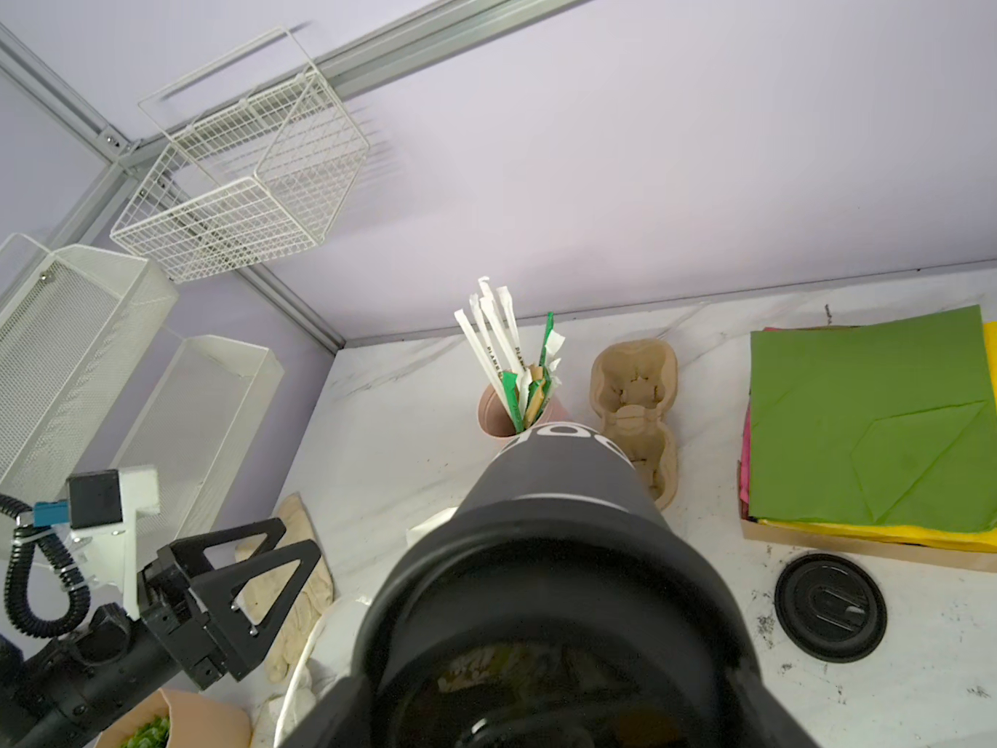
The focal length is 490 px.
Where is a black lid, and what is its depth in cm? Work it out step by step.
Location: (827, 600)
Opposite edges: (807, 653), (852, 563)
Size in the image = sqrt((852 - 807)^2 + (653 - 563)^2) = 101 px
Real size ≈ 8.7 cm
Depth = focal length * real size / size in the image = 490 * 8.7 / 101 = 42.2 cm
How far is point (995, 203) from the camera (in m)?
0.505
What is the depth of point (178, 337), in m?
0.737
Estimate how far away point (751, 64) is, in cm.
44.0
